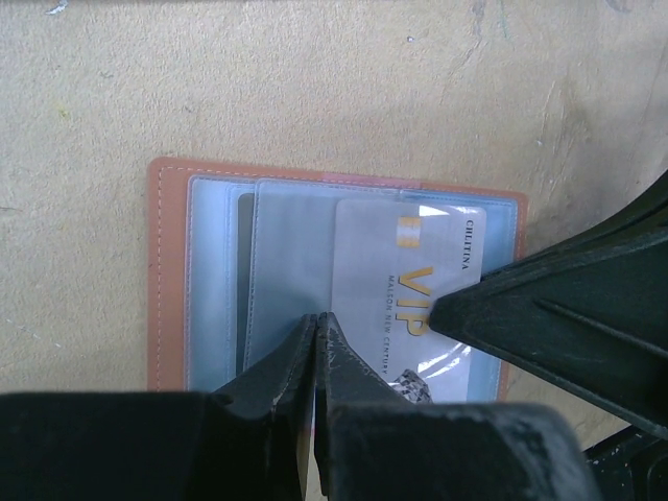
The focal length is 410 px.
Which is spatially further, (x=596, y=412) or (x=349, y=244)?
(x=596, y=412)

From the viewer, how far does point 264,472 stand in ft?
0.175

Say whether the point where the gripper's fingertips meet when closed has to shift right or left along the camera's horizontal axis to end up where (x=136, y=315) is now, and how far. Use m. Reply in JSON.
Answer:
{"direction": "left", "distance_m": 0.059}

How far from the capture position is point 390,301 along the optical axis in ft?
0.536

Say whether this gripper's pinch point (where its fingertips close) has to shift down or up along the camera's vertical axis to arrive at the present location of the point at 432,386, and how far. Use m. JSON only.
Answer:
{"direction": "down", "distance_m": 0.033}

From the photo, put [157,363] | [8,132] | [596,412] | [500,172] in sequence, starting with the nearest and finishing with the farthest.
[8,132]
[157,363]
[500,172]
[596,412]

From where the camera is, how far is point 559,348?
0.455 feet

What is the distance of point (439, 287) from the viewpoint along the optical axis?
0.171 metres

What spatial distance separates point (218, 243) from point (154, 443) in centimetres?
11.3

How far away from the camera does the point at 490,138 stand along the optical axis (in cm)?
17.8

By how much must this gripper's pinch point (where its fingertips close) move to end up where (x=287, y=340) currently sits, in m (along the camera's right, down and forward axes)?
(-0.006, -0.001, -0.036)

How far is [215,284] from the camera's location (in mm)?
139

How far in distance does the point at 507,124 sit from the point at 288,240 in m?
0.113

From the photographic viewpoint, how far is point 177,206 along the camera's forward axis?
13.4cm

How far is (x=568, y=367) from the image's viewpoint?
138 mm

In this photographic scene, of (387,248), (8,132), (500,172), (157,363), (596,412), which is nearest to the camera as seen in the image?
(8,132)

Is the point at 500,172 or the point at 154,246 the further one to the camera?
the point at 500,172

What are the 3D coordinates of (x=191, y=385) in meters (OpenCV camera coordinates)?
(-0.052, 0.046, 0.143)

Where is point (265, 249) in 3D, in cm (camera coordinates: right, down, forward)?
(-2.6, -0.1, 14.5)

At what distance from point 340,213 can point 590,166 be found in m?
0.139

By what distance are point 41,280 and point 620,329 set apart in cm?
18.4

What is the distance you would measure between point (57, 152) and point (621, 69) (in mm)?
249

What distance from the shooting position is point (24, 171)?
0.118 meters

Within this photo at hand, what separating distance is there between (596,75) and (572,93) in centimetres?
1.8

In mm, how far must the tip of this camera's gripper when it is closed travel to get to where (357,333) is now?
20

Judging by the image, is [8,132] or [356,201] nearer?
[8,132]

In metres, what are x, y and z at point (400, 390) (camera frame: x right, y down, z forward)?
(0.026, 0.057, 0.170)
